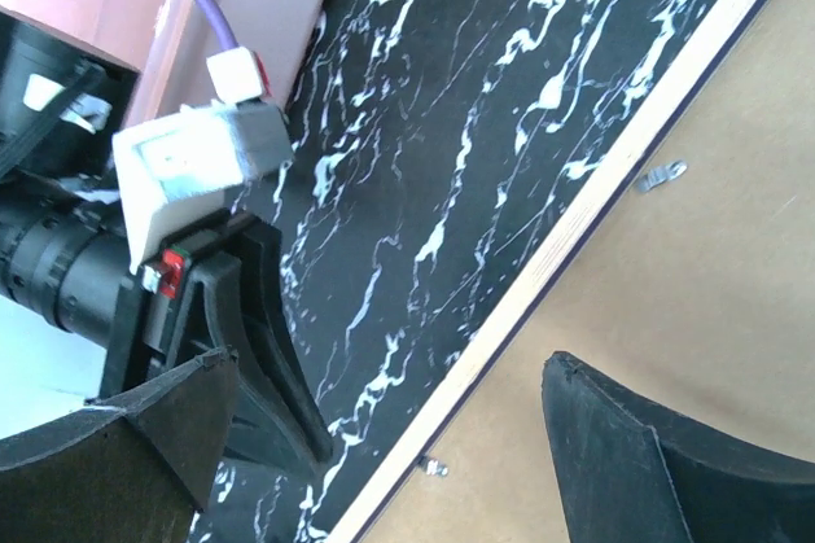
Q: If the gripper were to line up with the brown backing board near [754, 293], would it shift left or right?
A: Right.
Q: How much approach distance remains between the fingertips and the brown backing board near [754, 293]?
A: Approximately 0.061 m.
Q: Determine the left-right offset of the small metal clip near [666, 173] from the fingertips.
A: Right: 0.124 m.
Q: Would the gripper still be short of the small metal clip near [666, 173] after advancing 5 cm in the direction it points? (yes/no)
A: Yes.
